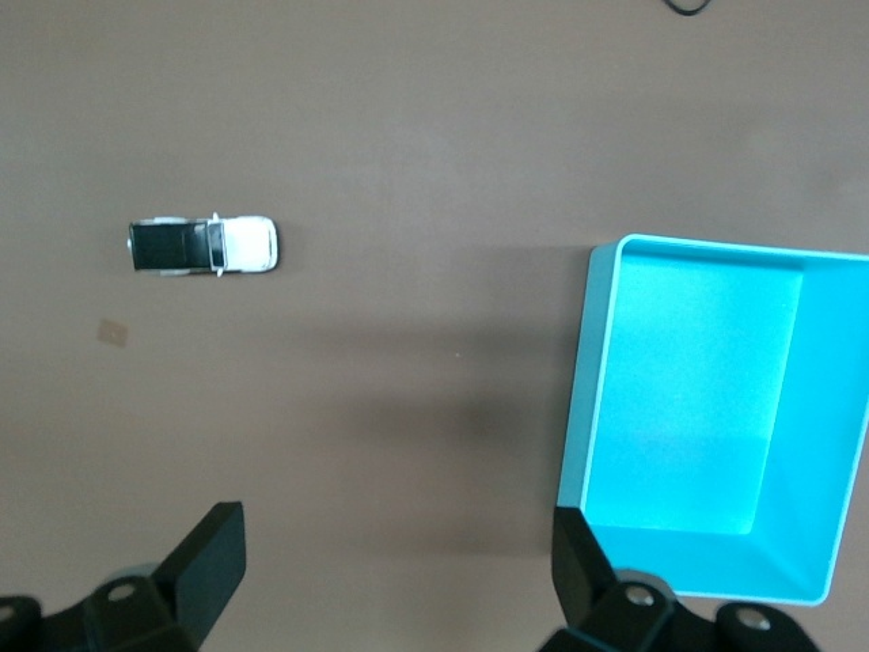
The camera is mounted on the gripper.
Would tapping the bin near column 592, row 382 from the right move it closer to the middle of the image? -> yes
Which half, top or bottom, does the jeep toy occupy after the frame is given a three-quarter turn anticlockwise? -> top
